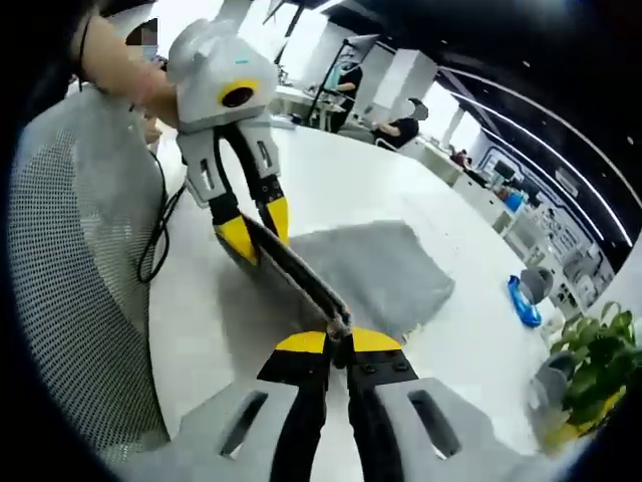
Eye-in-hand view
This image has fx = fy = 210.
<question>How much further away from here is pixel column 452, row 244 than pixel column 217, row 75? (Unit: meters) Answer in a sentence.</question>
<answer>The front-to-back separation from pixel column 217, row 75 back to pixel column 452, row 244 is 0.385 m.</answer>
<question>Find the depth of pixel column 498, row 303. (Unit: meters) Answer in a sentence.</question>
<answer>Measured from the camera, pixel column 498, row 303 is 0.356 m away.</answer>
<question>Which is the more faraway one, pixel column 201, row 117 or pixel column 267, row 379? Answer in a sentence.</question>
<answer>Comparing how far pixel column 201, row 117 and pixel column 267, row 379 are from the camera, the farther is pixel column 201, row 117.</answer>
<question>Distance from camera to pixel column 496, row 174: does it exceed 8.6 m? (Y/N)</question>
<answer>N</answer>
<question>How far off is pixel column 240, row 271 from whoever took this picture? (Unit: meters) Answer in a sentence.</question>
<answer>Pixel column 240, row 271 lies at roughly 0.216 m from the camera.</answer>
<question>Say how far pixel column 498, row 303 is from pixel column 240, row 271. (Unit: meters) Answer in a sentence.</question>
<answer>The straight-line distance between pixel column 498, row 303 and pixel column 240, row 271 is 0.514 m.</answer>
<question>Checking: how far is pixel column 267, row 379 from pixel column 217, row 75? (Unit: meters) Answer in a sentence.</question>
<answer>distance from pixel column 267, row 379 to pixel column 217, row 75 is roughly 0.158 m</answer>
